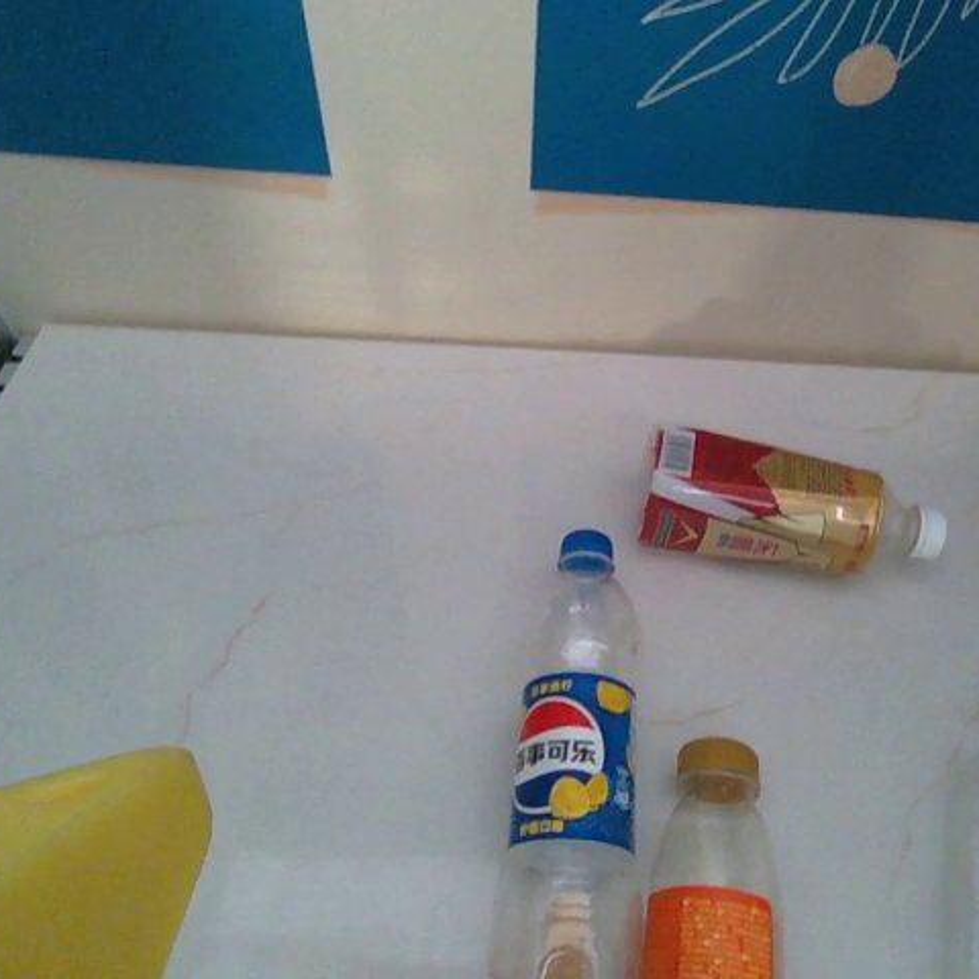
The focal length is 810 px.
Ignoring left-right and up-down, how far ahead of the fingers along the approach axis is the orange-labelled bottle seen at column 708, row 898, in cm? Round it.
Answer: The orange-labelled bottle seen at column 708, row 898 is 15 cm ahead.
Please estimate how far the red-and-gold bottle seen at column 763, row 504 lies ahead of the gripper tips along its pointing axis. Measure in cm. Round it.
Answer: It's 34 cm.
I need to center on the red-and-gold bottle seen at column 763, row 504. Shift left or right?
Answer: Right!
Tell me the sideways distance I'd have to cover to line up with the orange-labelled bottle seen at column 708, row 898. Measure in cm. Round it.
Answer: It comes to 4 cm right.
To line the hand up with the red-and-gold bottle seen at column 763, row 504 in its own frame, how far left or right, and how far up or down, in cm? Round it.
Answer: The gripper should go 9 cm right and 13 cm down.
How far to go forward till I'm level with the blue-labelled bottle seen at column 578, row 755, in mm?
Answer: About 199 mm, forward only.
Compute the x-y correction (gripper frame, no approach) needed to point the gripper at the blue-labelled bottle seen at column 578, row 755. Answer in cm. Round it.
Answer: Shift 1 cm left and 19 cm down.
